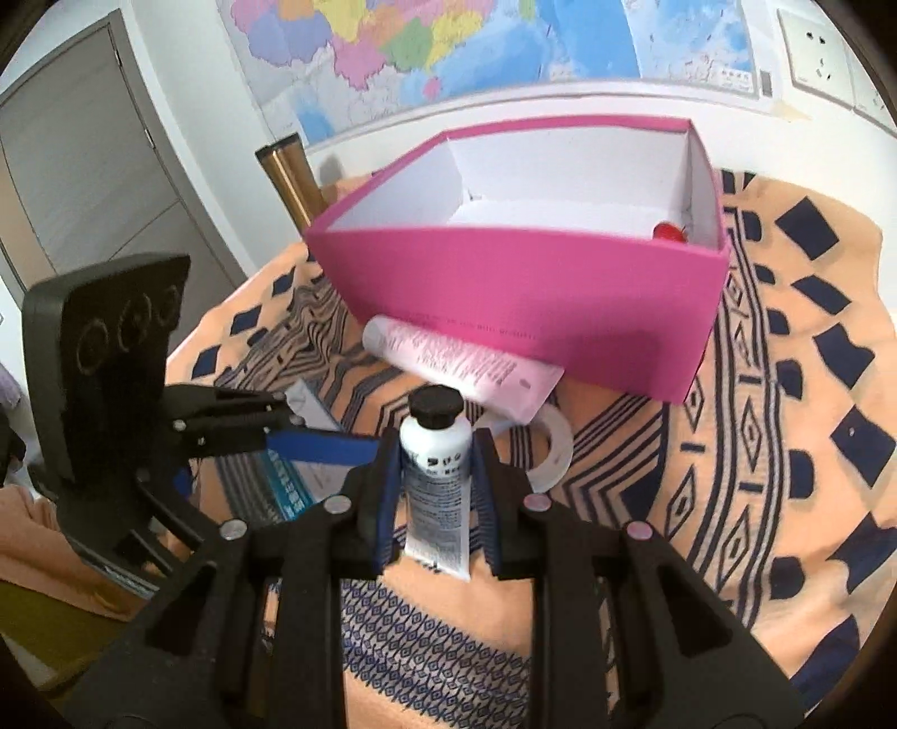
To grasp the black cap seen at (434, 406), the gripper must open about 0.6 in.
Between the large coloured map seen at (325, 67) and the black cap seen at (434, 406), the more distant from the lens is the large coloured map.
